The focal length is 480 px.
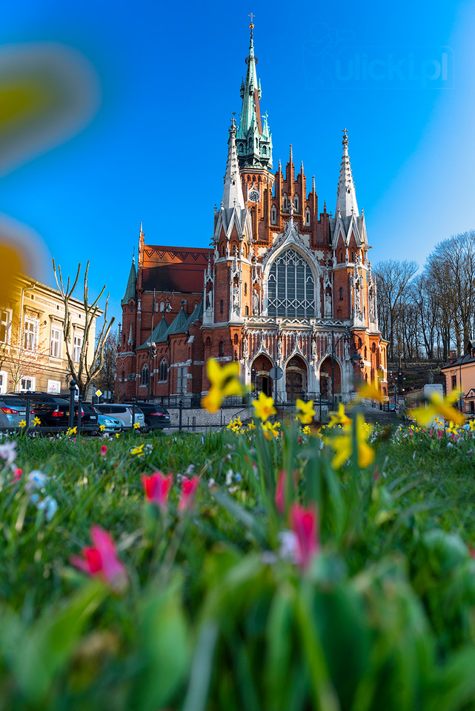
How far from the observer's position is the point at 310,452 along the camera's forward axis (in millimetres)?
2182

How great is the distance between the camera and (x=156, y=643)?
2.82 ft

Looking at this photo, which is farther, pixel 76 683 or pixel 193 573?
pixel 193 573

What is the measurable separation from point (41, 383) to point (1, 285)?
40795 millimetres

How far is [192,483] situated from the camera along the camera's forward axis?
239 centimetres

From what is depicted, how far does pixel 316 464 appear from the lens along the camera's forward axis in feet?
5.54

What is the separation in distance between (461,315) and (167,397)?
111ft

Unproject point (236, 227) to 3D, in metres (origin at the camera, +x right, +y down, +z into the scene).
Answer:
(-0.12, -10.67, 40.12)

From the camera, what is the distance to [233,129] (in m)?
43.3

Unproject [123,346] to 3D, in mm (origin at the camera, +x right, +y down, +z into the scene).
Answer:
(-12725, -950, 53906)

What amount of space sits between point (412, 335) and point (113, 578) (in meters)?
65.1

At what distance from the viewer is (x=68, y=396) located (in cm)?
1231

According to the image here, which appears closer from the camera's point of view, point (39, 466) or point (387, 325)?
point (39, 466)

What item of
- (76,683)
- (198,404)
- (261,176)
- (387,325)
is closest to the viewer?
(76,683)

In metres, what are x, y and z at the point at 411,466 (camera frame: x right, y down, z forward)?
(1.85, 1.19, 5.15)

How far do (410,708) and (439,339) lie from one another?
64438 mm

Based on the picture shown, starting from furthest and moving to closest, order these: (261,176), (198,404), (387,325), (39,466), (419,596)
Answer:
(387,325)
(261,176)
(198,404)
(39,466)
(419,596)

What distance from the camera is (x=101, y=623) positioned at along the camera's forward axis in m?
1.27

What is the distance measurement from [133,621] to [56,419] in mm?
14559

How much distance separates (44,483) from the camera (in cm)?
286

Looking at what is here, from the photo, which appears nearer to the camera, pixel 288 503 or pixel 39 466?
pixel 288 503

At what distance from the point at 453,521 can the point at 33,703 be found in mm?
2169

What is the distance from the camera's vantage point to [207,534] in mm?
2006
